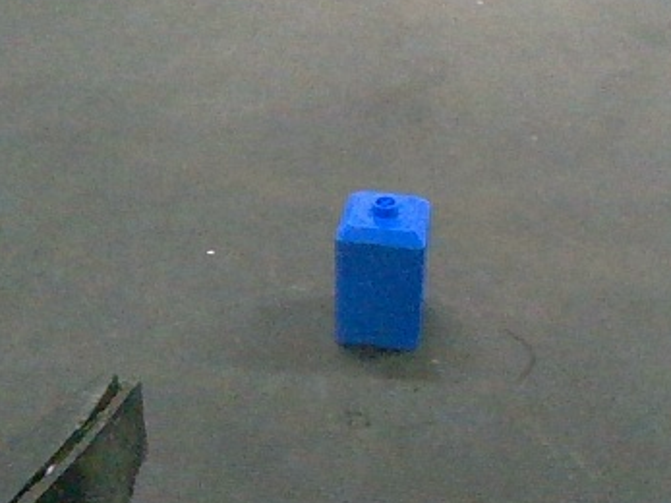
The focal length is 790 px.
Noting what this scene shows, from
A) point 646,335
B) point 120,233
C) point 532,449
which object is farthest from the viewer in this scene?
point 120,233

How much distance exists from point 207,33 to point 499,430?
2.086 ft

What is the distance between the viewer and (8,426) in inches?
15.12

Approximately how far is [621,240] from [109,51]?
56.3 cm

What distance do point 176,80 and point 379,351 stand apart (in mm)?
432

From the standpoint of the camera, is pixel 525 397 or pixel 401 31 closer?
pixel 525 397

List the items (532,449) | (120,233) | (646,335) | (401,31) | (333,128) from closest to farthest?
1. (532,449)
2. (646,335)
3. (120,233)
4. (333,128)
5. (401,31)

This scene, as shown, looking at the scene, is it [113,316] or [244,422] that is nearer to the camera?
[244,422]

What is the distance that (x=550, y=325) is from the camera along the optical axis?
0.437m

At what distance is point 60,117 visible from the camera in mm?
681

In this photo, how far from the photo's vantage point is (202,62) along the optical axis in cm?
79.4

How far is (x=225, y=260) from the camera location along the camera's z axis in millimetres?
495

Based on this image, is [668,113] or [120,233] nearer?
[120,233]

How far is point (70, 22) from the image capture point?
89.8cm

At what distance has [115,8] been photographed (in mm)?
944

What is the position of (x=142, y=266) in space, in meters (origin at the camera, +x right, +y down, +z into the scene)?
(-0.117, 0.008, 0.491)

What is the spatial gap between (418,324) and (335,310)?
6.0 cm

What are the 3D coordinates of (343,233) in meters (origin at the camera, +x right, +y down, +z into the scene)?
(0.004, -0.009, 0.390)

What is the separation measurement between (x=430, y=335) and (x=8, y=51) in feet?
1.967

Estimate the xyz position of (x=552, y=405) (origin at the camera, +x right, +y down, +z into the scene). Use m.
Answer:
(0.108, 0.077, 0.387)

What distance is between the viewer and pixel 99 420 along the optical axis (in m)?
0.093

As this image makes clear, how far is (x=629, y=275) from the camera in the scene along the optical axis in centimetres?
47.8

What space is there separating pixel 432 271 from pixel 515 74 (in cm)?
37.4
